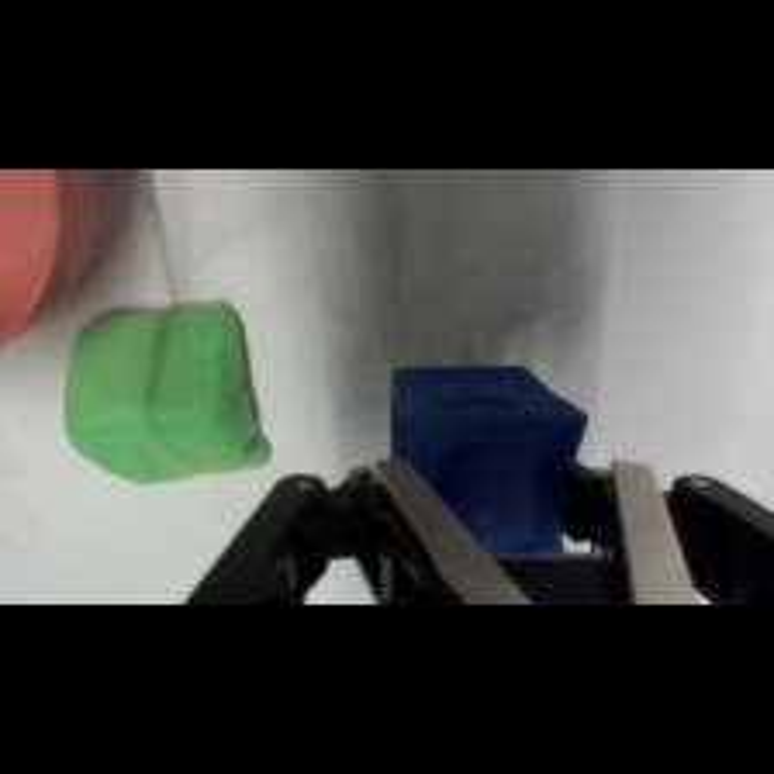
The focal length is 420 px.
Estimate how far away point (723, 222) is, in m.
0.207
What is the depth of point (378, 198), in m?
0.202
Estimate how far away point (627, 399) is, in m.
0.238
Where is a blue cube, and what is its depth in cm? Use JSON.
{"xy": [502, 450], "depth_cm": 12.9}
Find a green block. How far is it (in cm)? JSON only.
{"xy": [157, 395], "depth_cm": 19.1}
